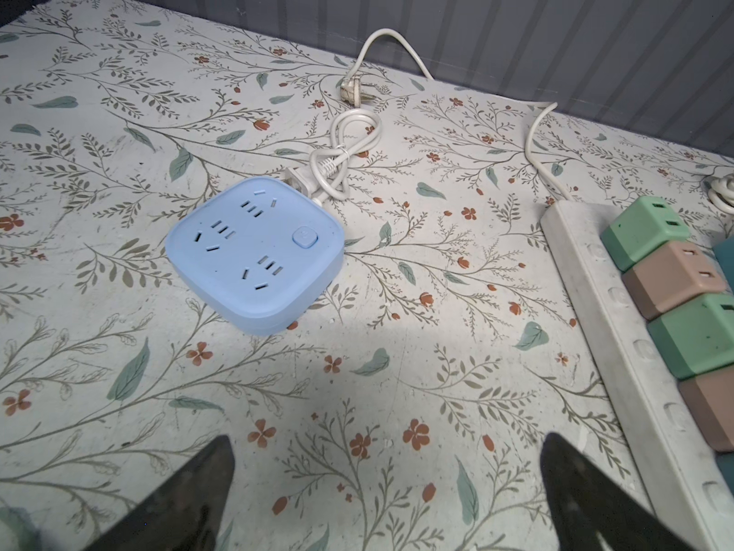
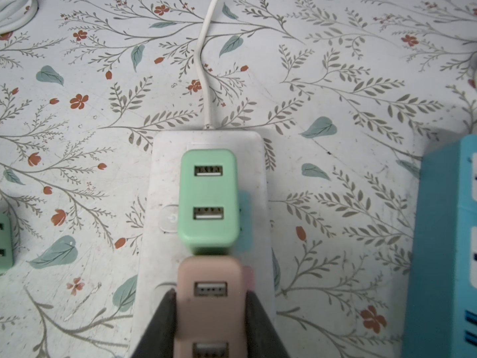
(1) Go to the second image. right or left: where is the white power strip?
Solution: left
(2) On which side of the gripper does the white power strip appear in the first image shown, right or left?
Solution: right
